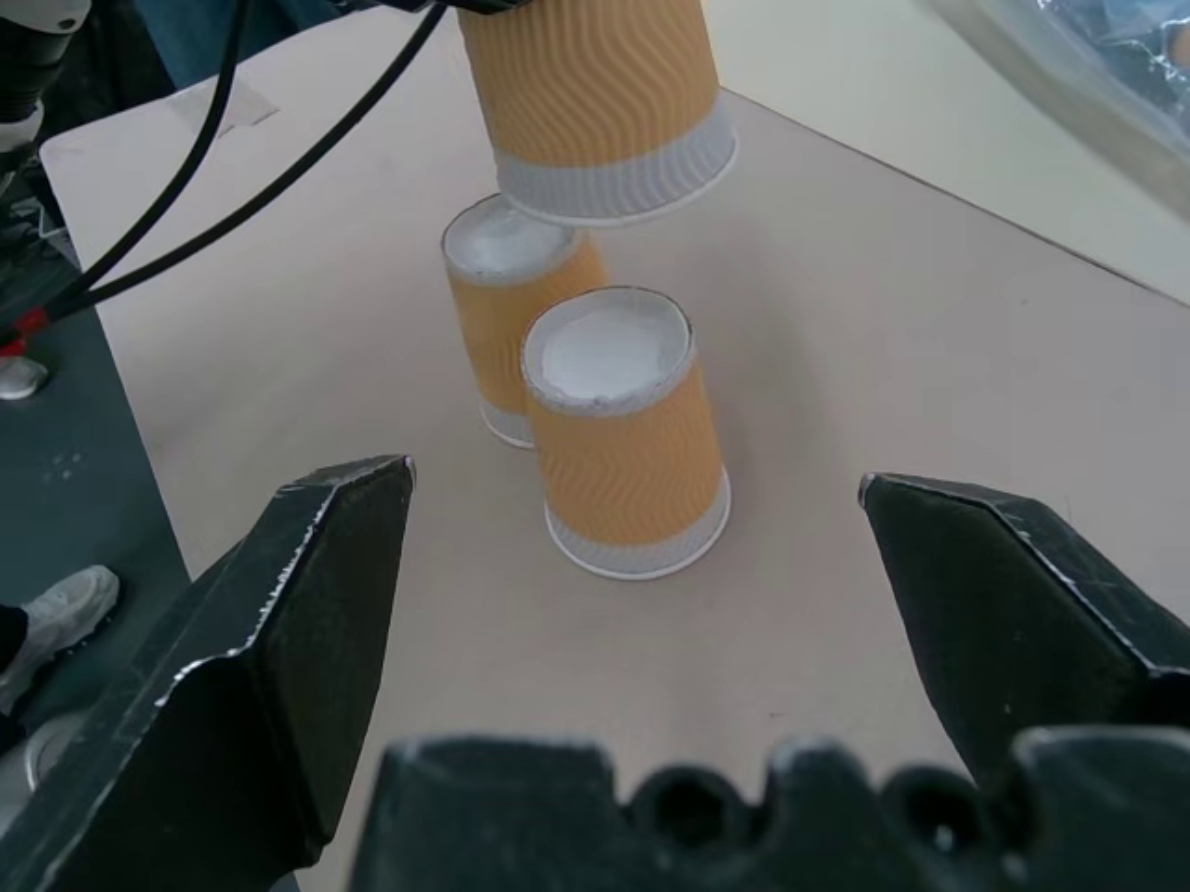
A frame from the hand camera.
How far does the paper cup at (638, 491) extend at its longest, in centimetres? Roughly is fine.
10 centimetres end to end.
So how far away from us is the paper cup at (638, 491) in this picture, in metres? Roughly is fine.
About 0.23 metres.
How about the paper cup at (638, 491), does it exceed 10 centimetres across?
No.
